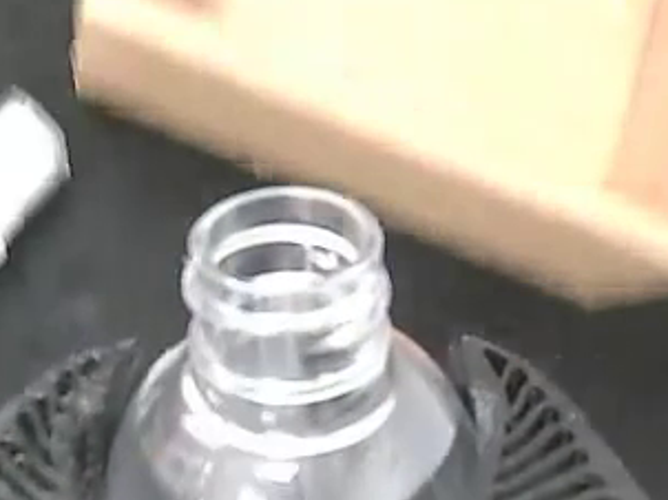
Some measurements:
[request] Roughly how far is the cardboard box at (x=352, y=153) from the spot at pixel (x=54, y=259) in the actual scene? Measure in mm.
[reply] roughly 79 mm
[request] Roughly how far is the spot at pixel (x=71, y=89) from the spot at pixel (x=631, y=189) in the actual scene? Measure in mm.
[reply] roughly 150 mm
[request] Roughly how far is the spot at pixel (x=12, y=162) from the spot at pixel (x=153, y=279) in the actual scene? Measure in mm.
[reply] roughly 45 mm
[request] Roughly how far is the spot at pixel (x=483, y=14) from the spot at pixel (x=49, y=63) in the actual scene? Measure in mm.
[reply] roughly 121 mm
